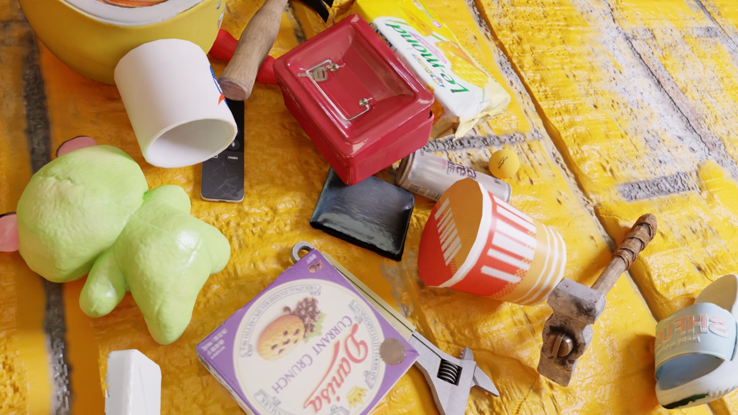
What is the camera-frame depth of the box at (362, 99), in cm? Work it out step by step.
Opposite edges: (311, 37), (403, 158)
True size across the line of sight ≈ 17.4 cm
Apparent size = √((403 - 311)² + (158 - 37)²) = 152 px
Focal length ≈ 530 px
Distance = focal length × true size / apparent size = 530 × 17.4 / 152 = 60.7 cm
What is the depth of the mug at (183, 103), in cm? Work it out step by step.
Opposite edges: (152, 41), (198, 163)
True size across the line of sight ≈ 13.1 cm
Apparent size = √((198 - 152)² + (163 - 41)²) = 130 px
Distance = focal length × true size / apparent size = 530 × 13.1 / 130 = 53.4 cm
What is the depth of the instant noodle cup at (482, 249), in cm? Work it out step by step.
Opposite edges: (422, 231), (566, 260)
True size across the line of sight ≈ 16.4 cm
Apparent size = √((566 - 422)² + (260 - 231)²) = 147 px
Distance = focal length × true size / apparent size = 530 × 16.4 / 147 = 59.1 cm
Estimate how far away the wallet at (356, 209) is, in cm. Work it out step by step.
Opposite edges: (320, 193), (408, 228)
True size across the line of sight ≈ 11.0 cm
Apparent size = √((408 - 320)² + (228 - 193)²) = 95 px
Distance = focal length × true size / apparent size = 530 × 11.0 / 95 = 61.4 cm
